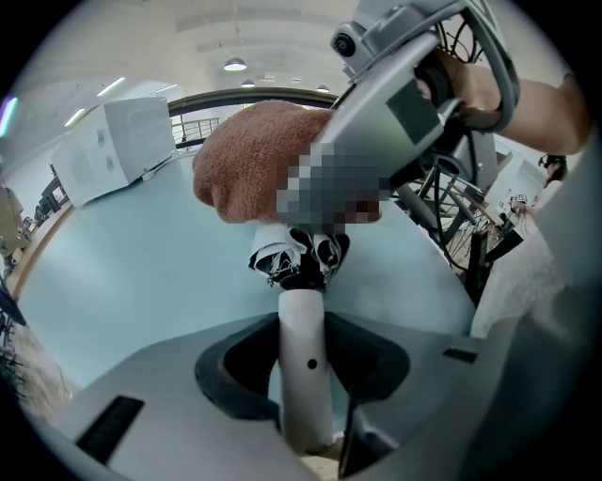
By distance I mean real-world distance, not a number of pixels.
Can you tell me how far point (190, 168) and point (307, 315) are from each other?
19.40 inches

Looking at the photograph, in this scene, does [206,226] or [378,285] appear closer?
[378,285]

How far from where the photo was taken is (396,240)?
0.20m

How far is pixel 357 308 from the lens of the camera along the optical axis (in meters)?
0.12

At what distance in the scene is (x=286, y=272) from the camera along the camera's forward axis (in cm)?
8.9

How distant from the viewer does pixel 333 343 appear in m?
0.06

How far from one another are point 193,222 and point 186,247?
0.167 feet

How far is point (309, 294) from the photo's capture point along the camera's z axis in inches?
3.03

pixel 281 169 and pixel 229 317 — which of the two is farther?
pixel 229 317

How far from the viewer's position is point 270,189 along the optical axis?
0.260 feet

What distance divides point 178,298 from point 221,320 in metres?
0.05

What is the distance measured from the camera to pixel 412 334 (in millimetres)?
105

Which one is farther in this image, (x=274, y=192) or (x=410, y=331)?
(x=410, y=331)

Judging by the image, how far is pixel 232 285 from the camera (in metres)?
0.13

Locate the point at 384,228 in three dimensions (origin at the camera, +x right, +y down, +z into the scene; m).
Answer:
(0.142, -0.022, 0.220)

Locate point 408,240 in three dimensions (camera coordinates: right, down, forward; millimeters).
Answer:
(184, -2, 207)

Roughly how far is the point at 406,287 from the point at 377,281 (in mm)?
42

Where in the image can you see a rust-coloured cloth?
[263, 164]
